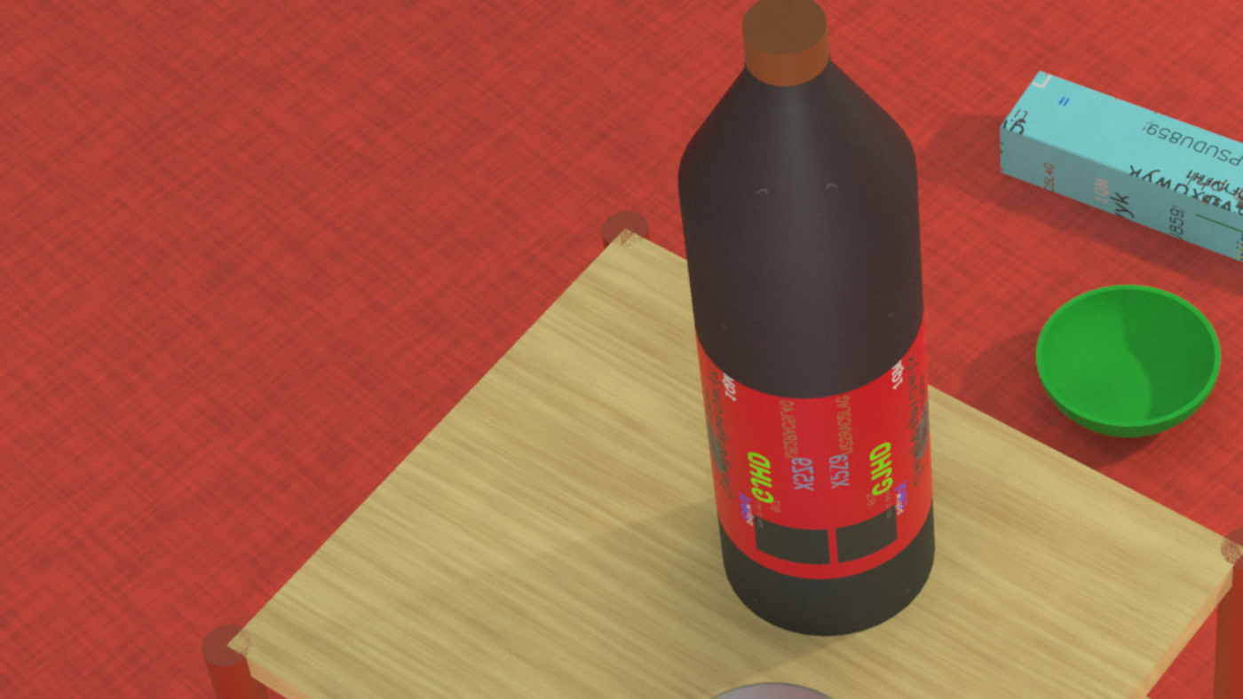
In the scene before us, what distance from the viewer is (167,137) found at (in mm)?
2179

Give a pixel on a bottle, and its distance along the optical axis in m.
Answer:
(811, 334), 1.399 m

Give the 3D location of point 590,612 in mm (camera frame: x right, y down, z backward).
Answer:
(-13, 108, -1565)

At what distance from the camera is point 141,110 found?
2.195 m

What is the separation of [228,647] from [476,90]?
2.208 feet

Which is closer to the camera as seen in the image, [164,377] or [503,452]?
[503,452]

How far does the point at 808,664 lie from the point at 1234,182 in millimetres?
596

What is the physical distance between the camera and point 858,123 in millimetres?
1361

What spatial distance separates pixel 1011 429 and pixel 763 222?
278mm

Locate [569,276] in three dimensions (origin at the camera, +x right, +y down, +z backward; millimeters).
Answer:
(-28, -40, -2085)

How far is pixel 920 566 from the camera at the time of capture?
1544 mm

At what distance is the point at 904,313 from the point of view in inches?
55.85

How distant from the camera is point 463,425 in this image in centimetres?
163.4

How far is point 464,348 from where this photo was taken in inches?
81.06

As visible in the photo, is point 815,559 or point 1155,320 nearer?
point 815,559

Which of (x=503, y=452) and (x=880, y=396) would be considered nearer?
(x=880, y=396)

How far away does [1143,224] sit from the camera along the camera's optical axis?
206.9cm

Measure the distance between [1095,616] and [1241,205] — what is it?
53.3 cm
